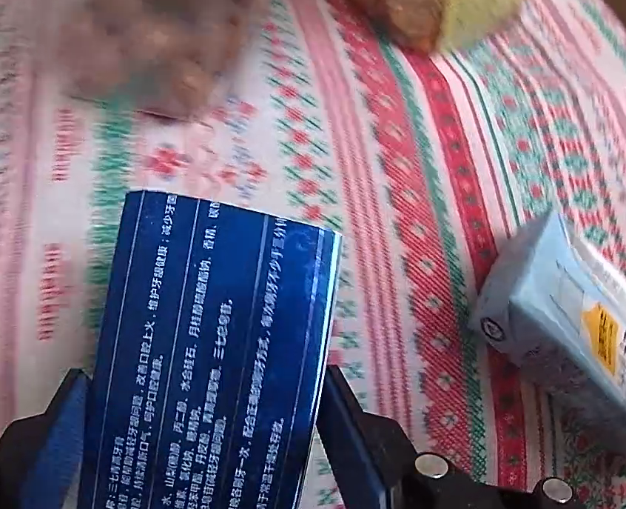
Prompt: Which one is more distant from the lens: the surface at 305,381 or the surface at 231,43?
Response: surface at 231,43

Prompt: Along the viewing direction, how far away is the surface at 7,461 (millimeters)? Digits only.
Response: 64

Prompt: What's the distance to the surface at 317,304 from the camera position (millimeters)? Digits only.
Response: 109

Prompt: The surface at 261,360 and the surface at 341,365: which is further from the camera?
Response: surface at 341,365

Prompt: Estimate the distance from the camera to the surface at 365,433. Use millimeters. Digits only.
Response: 92

